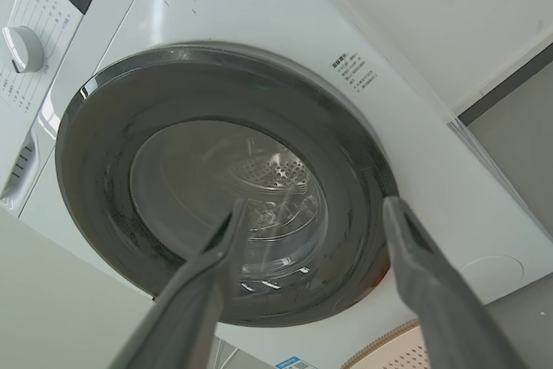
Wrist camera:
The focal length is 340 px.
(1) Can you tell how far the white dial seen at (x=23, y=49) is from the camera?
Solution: approximately 0.398 m
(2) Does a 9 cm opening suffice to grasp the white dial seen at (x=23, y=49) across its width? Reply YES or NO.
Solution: YES
